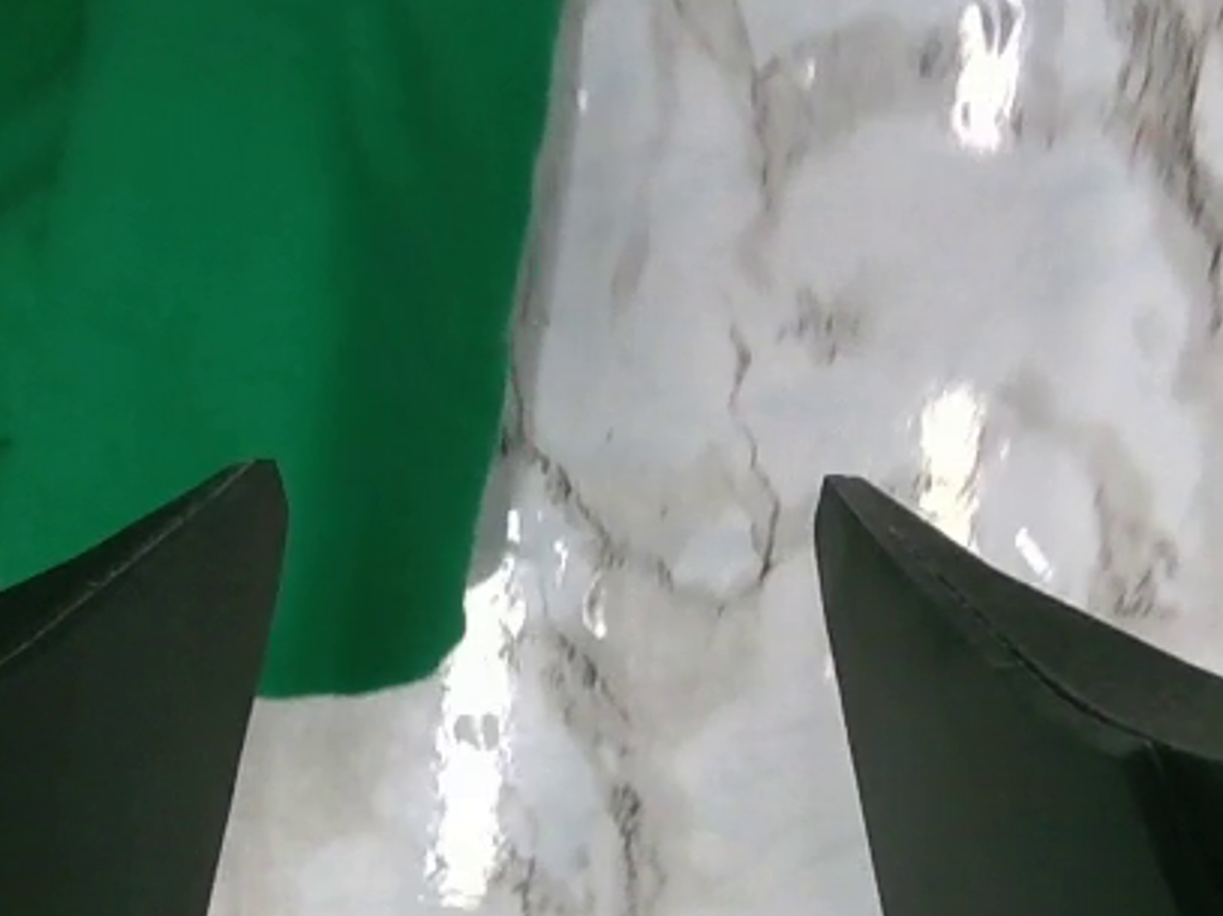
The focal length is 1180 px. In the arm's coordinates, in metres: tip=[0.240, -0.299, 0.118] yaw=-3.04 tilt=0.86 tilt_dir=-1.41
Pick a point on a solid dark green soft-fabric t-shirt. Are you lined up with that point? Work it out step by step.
Solid dark green soft-fabric t-shirt: at (91, 184)
Going straight down, the gripper lands at: (596, 436)
Error right in the picture ≈ -0.079 m
Error up in the picture ≈ 0.047 m
Picture right, in the arm's axes = (cos(yaw), sin(yaw)) = (cos(-3.04), sin(-3.04)) = (-0.995, -0.101)
Picture up, in the arm's axes = (-sin(yaw), cos(yaw)) = (0.101, -0.995)
Move = error right × picture right + error up × picture up = -0.079 × (-0.995, -0.101) + 0.047 × (0.101, -0.995) = (0.083, -0.039) m
Target = tip + move = (0.240, -0.299) + (0.083, -0.039) = (0.323, -0.338) m
Length of the move = √(0.083² + (-0.039)²) = 0.092 m
Lined up (within 0.02 m)? 0.092 ≥ 0.02, so no
